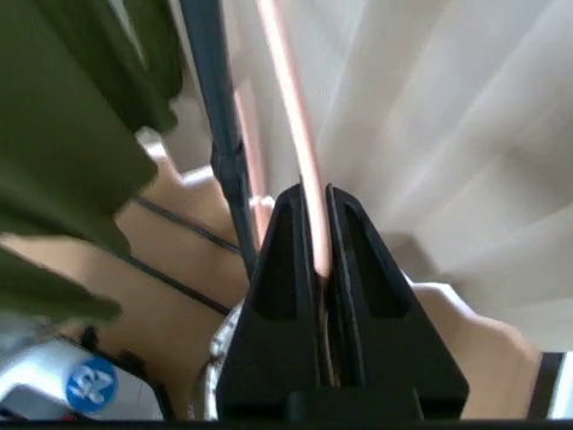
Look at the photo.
Could you estimate how far the surface at (x=38, y=309) is from the camera (inches)? Roughly is fine. Just the number.
21

Find the distance between the surface at (x=108, y=110) and the camera. (Unit: inches) Roughly is fine. Just the number.
21

How far are the surface at (x=38, y=309) and the surface at (x=141, y=360) from each other (inches)? Roughly is fine. Just the number.
20

Now find how far the surface at (x=190, y=228) is from the surface at (x=484, y=370). (Unit: inches) Roughly is fine. Just the number.
36

Guess how far the surface at (x=141, y=360) is from the lens. (Unit: inches) Roughly is fine. Just the number.
39

How far is the surface at (x=35, y=251) from me, looking through this camera (inches)? Roughly is fine. Just the number.
41

What's the depth of the surface at (x=484, y=370) in this frame (inches)? Roughly is fine. Just the number.
42

Judging from the image, how far is the surface at (x=35, y=251) from the surface at (x=56, y=77) (inches)? Roughly is fine. Just the number.
32

